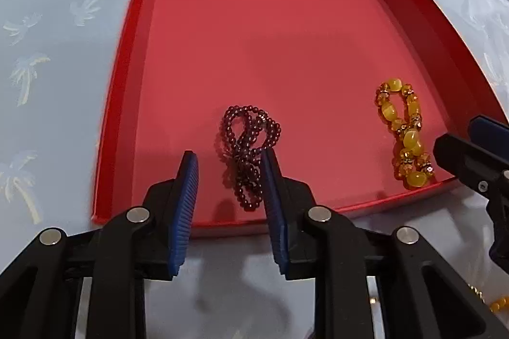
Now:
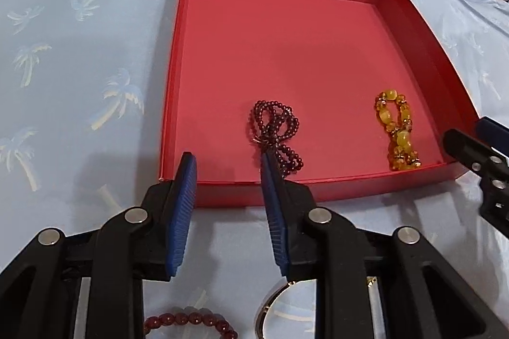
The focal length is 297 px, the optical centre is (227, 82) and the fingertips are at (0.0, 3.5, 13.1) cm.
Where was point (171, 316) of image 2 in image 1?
out of view
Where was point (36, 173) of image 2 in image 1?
[37, 203]
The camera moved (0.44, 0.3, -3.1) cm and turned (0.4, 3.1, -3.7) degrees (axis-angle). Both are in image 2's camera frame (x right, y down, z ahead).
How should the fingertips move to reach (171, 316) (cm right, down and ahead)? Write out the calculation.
Match in image 1: out of view, so can't triangulate
Estimated depth ≈ 12.0 cm
Right of the camera ≈ -3.0 cm
Down from the camera ≈ 12.6 cm
From the fingertips = (right, down, depth) − fingertips = (-3.0, 12.6, 12.0) − (0.0, 3.5, 13.1) = (-3.0, 9.1, -1.1) cm
Between the fingers? no
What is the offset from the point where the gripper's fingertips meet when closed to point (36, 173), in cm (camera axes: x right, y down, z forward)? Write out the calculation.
Match in image 1: (37, 203)
Lens distortion: too large to triangulate
Estimated depth ≈ 16.2 cm
Right of the camera ≈ -12.8 cm
Down from the camera ≈ 6.1 cm
From the fingertips = (right, down, depth) − fingertips = (-12.8, 6.1, 16.2) − (0.0, 3.5, 13.1) = (-12.8, 2.6, 3.1) cm
Between the fingers? no
